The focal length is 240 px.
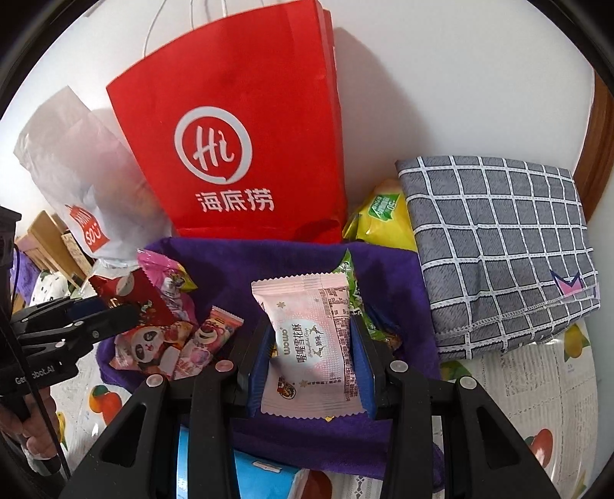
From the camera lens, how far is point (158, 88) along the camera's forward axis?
0.442 ft

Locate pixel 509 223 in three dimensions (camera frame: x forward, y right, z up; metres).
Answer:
(0.213, 0.241, 0.046)

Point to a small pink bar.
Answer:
(209,340)

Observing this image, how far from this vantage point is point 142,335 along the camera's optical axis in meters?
0.178

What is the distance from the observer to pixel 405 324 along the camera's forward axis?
0.195m

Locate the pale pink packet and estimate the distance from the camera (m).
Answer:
[311, 346], 0.099 m

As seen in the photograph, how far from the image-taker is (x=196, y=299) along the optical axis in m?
0.259

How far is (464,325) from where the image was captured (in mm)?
172

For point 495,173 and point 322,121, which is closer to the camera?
point 322,121

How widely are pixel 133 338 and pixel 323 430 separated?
0.193 metres

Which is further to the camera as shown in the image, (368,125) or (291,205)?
(368,125)

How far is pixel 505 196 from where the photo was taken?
21.7cm

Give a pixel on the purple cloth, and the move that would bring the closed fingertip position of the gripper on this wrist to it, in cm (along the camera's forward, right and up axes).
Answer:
[292, 265], offset (13.7, -2.4, 3.2)

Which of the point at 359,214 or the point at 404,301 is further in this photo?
the point at 359,214

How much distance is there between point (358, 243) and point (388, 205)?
60 millimetres

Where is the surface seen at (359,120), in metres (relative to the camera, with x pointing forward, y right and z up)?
(0.254, 0.059, 0.176)

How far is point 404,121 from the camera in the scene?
0.803 ft

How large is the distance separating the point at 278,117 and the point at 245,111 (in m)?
0.029

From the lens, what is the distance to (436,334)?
0.587 feet

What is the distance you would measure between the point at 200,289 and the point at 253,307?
0.258 ft
